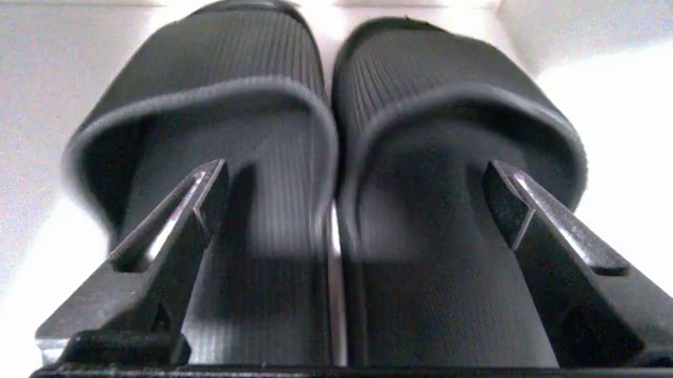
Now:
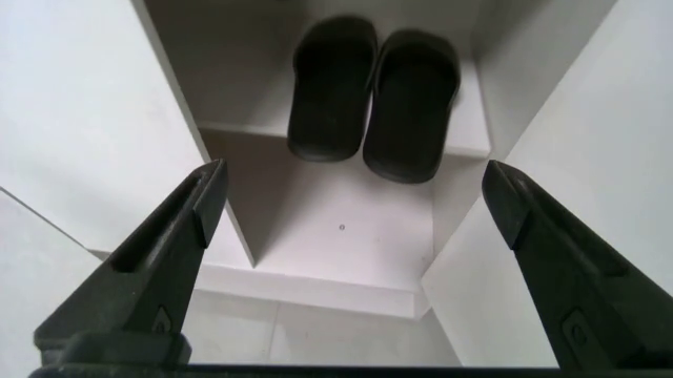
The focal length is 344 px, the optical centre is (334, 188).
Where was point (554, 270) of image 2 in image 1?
on the gripper
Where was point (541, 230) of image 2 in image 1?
on the gripper
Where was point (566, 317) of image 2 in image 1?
on the gripper
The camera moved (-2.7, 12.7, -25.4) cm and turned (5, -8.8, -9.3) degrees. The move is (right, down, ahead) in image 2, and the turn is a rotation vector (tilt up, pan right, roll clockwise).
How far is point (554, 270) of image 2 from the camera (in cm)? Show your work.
Same point in image 1: it moves with the camera, so can't triangulate
Depth by eye ≈ 9.0 cm
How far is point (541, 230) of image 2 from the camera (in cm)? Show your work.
Same point in image 1: it moves with the camera, so can't triangulate
Depth by eye ≈ 9.6 cm
